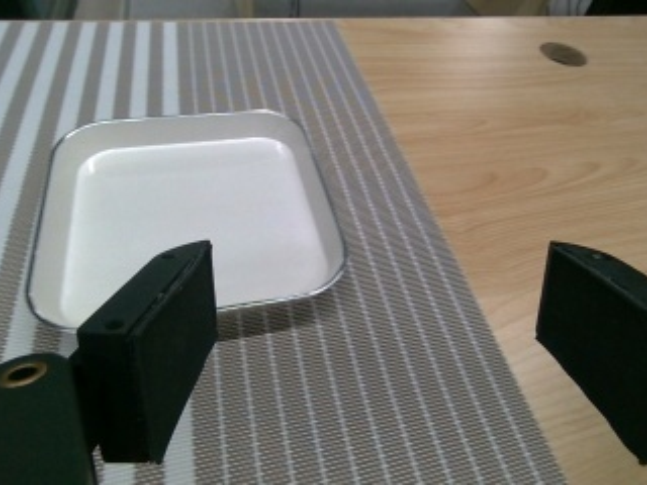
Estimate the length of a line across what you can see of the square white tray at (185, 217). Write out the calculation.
Physical size ≈ 14.9 cm
Opposite edges: (38, 231), (327, 194)
Apparent size = √((327 - 38)² + (231 - 194)²) = 291 px
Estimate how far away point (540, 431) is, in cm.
19.9
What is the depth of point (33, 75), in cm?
32.4
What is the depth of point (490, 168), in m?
0.317
